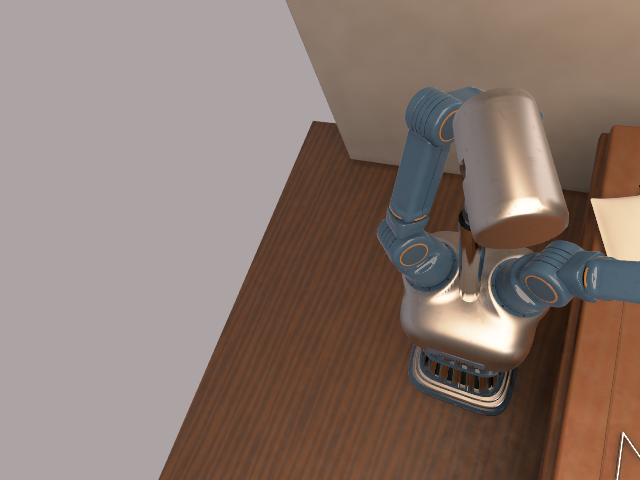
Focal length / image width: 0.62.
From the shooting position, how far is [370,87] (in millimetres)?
2048

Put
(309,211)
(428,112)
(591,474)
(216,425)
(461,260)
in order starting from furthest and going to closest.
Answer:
(309,211) → (216,425) → (591,474) → (461,260) → (428,112)

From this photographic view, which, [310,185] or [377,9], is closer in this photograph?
[377,9]

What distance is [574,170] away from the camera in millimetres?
2080

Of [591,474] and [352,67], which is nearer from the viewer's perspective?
[591,474]

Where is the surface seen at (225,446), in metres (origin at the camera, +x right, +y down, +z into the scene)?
(-0.526, 1.150, 2.261)

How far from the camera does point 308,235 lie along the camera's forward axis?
2.641 meters

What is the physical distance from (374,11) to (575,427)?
1.589m

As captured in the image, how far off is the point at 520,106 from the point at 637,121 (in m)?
1.571

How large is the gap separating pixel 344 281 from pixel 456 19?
145.8cm

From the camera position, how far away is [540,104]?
5.795 feet

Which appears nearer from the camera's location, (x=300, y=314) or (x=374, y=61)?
(x=374, y=61)

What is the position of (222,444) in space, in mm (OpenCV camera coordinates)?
(-545, 1144, 2270)

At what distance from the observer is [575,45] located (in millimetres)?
1464

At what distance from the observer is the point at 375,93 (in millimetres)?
2076

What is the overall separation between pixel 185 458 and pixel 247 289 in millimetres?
1017

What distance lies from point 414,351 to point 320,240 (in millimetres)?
923

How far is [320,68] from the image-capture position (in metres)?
2.050

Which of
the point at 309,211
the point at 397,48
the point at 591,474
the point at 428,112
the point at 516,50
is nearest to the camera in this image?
the point at 428,112

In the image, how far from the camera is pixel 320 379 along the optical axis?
225.0 centimetres

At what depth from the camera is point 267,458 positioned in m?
2.169

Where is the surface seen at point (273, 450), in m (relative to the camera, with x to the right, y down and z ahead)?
(-0.249, 1.128, 2.176)

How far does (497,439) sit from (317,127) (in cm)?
223.5
